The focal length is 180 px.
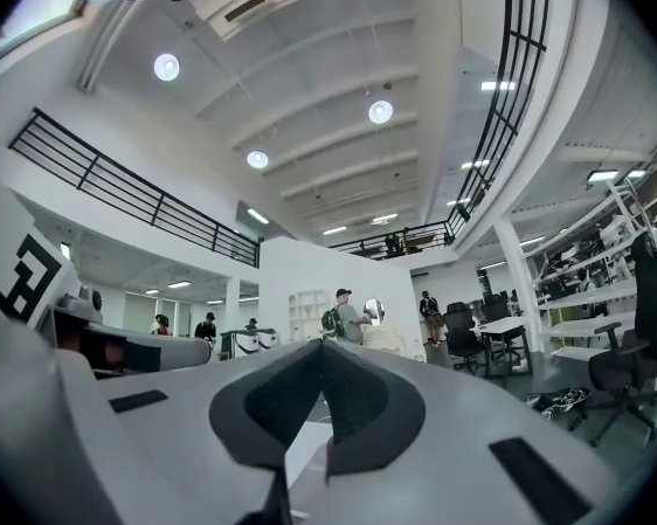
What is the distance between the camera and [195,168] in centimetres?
379.9

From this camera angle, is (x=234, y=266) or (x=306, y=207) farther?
(x=306, y=207)

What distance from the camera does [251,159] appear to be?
13.545ft

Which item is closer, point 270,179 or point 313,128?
point 313,128

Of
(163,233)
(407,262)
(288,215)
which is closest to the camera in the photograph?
(163,233)

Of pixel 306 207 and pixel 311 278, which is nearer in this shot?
pixel 311 278

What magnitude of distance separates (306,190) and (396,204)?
15.359 ft

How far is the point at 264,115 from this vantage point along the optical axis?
4.075 m

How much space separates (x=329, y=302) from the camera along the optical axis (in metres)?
4.315

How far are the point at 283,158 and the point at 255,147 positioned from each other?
105.6cm

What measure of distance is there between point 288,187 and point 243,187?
2176 mm

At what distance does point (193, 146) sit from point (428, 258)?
7790mm

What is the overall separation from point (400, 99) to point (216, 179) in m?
6.089

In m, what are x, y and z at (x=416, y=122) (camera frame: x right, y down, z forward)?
(2.984, -4.657, 4.618)

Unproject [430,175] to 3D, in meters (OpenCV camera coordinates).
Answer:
(3.722, -3.104, 5.528)

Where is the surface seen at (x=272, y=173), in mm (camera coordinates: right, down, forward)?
(-2199, -3527, 6391)

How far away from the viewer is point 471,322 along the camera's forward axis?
2.643m

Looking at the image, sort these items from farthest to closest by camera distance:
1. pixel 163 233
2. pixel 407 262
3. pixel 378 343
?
pixel 407 262 → pixel 378 343 → pixel 163 233

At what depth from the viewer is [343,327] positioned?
143.49 inches

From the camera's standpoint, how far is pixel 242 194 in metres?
5.515

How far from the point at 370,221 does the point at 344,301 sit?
6.689 meters

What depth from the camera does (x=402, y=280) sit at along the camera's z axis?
3.956 meters

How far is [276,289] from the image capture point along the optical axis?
16.030ft
